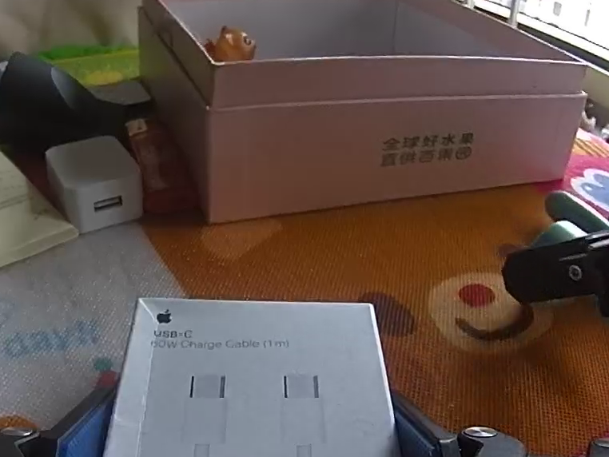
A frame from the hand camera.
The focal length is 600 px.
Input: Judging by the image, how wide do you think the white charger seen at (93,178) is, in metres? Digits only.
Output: 0.036
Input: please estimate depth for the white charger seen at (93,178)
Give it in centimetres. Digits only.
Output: 23.6
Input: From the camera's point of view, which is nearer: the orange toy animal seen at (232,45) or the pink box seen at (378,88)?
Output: pink box
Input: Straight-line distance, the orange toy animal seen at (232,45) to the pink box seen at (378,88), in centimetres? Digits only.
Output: 15.2
